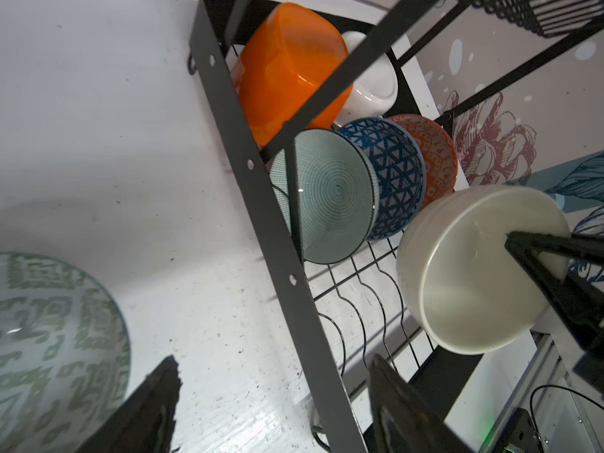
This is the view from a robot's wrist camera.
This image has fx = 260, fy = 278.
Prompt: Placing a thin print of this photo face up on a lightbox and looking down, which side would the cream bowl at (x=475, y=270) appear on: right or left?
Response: right

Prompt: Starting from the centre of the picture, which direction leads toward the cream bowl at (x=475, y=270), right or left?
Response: right

